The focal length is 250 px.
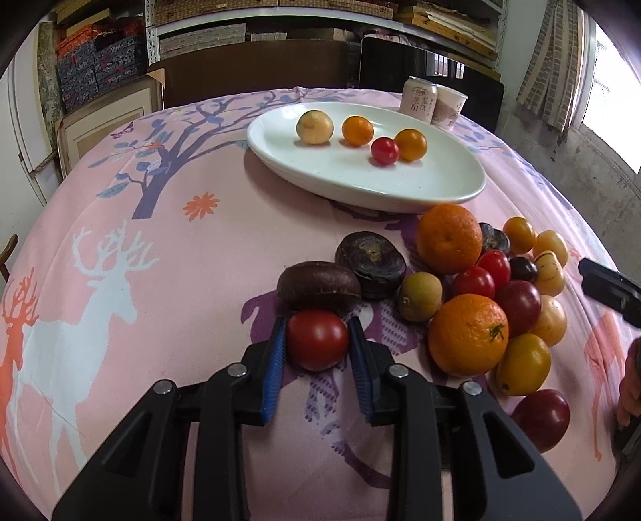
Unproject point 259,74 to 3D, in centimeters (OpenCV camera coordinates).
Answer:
(-24.4, -81.0, 80.1)

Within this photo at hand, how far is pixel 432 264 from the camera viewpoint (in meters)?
0.147

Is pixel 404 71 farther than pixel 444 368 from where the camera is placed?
Yes

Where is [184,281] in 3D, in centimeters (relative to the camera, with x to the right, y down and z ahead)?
(-8.4, 1.1, 14.1)

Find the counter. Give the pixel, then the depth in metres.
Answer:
(180,249), 0.157 metres

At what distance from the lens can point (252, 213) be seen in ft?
0.596

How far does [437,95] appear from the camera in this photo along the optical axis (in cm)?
33.9

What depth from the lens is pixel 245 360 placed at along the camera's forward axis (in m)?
0.087

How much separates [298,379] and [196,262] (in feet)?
0.326

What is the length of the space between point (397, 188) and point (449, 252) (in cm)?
9.5

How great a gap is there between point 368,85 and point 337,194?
3042 mm

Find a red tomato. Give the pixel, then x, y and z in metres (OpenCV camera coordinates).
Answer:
(317, 339), at (0.000, 0.032, 0.102)

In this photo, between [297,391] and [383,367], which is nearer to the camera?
[383,367]

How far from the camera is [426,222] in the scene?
14.3 cm

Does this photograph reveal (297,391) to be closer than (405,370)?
No

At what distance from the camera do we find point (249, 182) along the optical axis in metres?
0.206

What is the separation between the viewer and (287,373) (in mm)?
113

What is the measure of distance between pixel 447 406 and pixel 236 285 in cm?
12.6

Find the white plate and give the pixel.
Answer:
(400, 188)

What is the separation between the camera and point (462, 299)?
0.109m
